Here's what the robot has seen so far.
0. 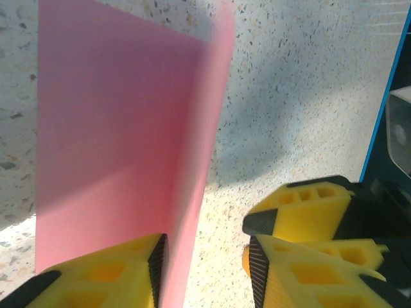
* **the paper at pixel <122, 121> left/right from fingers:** left 0.039 meters
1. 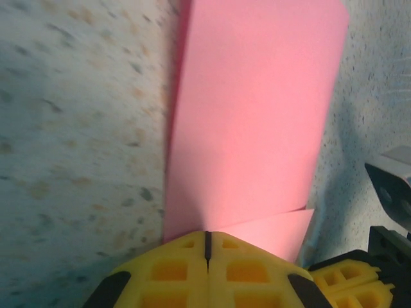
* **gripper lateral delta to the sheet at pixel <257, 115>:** right 0.020 meters
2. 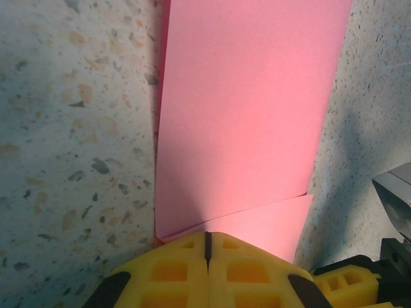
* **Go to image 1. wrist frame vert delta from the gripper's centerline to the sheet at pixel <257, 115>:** up 0.040 meters
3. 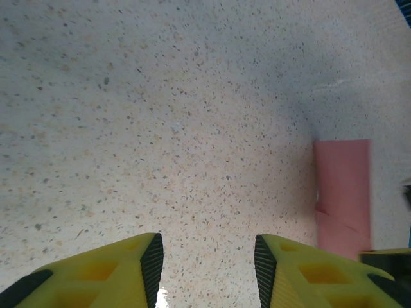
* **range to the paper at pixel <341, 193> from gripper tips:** 0.249 meters
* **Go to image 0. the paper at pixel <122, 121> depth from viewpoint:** 0.111 meters
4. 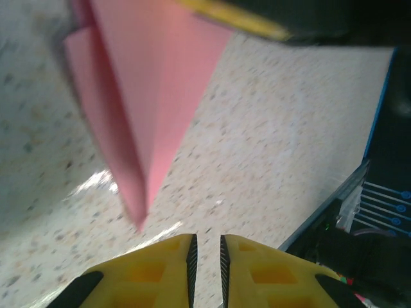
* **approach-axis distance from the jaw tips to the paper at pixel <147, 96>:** 0.046 meters
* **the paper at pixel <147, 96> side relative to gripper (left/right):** left
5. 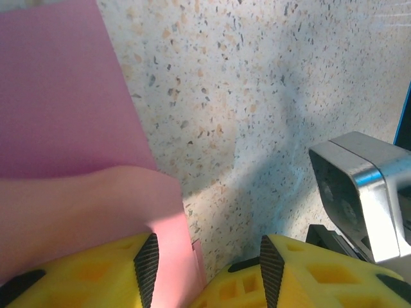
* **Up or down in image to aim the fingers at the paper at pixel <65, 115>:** up
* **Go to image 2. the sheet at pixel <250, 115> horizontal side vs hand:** right
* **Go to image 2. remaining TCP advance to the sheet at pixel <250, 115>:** 0.025 meters
